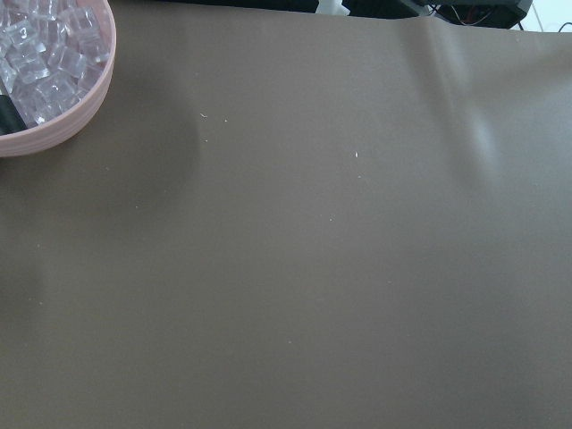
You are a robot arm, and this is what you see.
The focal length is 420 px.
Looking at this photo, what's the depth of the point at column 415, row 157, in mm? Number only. 513
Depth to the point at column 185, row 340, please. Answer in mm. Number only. 386
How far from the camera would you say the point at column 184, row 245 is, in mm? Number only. 412
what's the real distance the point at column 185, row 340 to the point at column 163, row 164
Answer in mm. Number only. 179
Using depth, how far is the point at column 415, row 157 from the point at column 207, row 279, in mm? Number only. 291
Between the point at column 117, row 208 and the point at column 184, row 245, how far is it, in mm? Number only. 74
